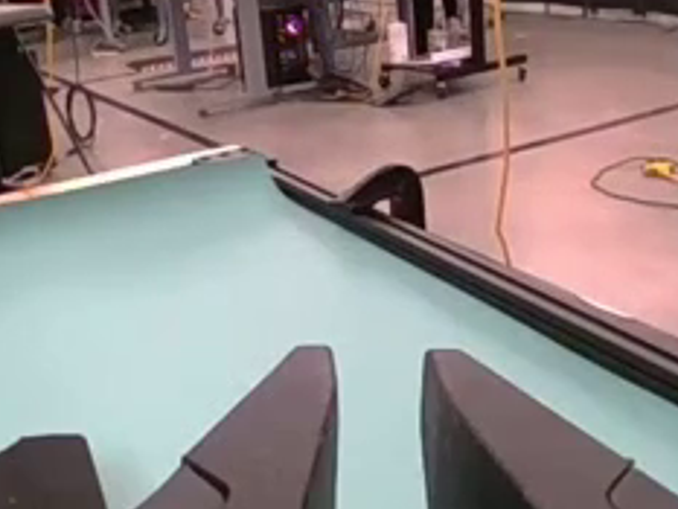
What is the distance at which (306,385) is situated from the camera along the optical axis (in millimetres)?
94

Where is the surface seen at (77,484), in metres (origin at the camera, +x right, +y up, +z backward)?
(-0.108, -0.094, -0.382)

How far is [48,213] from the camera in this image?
77.8 centimetres

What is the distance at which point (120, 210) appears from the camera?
0.767 m

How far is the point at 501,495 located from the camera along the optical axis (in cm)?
7.6

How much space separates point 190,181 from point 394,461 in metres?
0.475

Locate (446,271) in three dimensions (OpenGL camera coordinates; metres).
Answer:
(0.064, -0.010, -0.580)

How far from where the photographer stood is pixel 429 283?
0.576 meters

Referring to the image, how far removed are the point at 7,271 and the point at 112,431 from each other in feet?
0.856

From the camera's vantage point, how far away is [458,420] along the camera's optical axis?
8.6 cm

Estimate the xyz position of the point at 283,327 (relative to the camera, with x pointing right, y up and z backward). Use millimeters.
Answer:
(-33, -41, -537)

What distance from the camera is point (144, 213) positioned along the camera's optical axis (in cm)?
75.3

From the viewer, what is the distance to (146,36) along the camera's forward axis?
4699 millimetres

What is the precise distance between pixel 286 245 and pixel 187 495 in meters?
0.592

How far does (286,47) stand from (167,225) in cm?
369.5

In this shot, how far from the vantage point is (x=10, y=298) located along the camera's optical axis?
24.19 inches
